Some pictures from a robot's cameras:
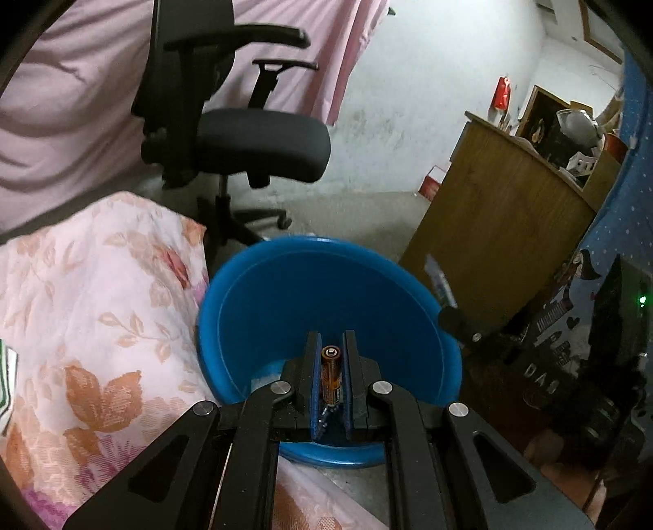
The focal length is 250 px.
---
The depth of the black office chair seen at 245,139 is 39.9 cm.
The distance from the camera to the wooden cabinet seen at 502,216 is 50.3 cm.
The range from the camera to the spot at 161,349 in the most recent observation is 11.8 cm.
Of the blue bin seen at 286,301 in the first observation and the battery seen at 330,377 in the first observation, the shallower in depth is the battery.
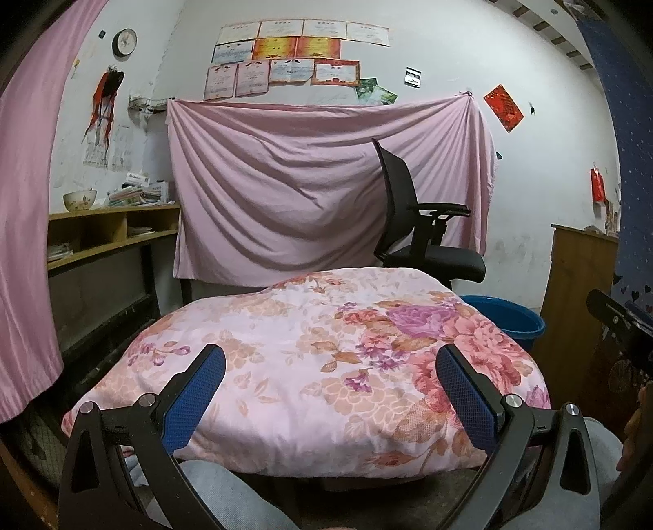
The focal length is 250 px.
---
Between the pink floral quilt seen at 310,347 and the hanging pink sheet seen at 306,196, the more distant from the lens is the hanging pink sheet.
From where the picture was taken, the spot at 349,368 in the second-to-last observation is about 9.4 cm away.
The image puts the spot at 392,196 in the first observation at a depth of 175.8 cm.
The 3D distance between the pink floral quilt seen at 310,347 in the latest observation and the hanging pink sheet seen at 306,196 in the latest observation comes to 108.6 cm.
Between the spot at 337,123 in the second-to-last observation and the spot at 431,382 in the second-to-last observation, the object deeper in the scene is the spot at 337,123 in the second-to-last observation.
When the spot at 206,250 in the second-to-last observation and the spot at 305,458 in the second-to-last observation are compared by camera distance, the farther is the spot at 206,250 in the second-to-last observation.
